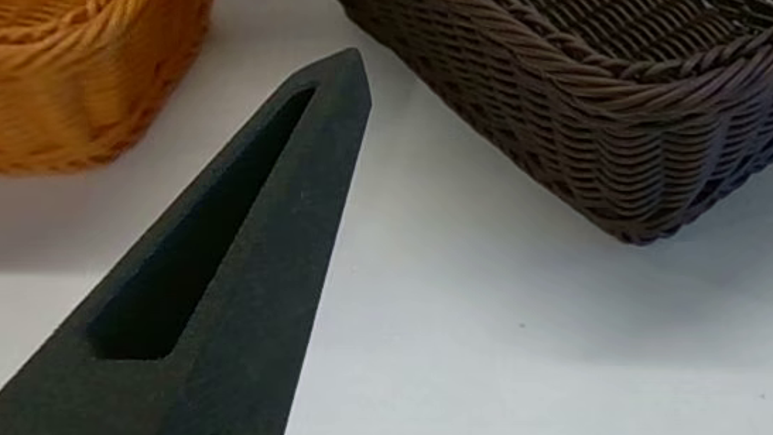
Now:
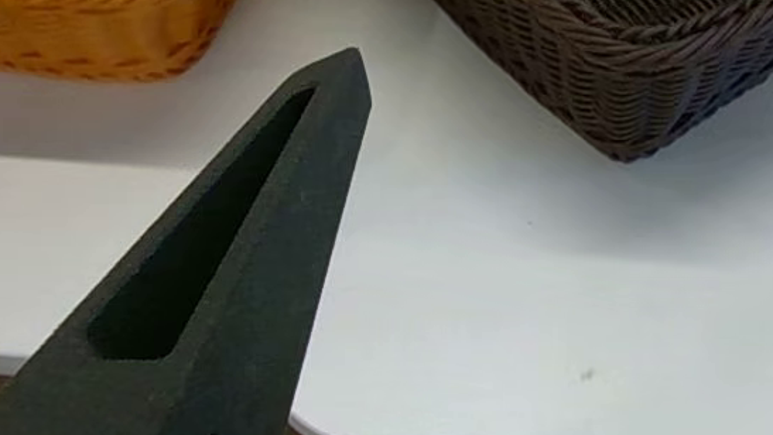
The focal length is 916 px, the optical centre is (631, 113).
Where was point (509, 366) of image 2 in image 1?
out of view
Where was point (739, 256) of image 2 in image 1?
out of view
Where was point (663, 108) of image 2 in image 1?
[682, 171]
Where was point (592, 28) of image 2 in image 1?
[587, 69]
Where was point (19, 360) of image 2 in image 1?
out of view
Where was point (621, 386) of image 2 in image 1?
out of view
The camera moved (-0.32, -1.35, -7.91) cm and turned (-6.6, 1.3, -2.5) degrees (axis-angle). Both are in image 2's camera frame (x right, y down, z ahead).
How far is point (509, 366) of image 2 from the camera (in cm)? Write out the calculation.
In image 1: out of view, so can't triangulate
Depth by eye ≈ 35.6 cm
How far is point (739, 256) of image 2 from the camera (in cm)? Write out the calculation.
In image 1: out of view, so can't triangulate
Depth by eye ≈ 39.6 cm
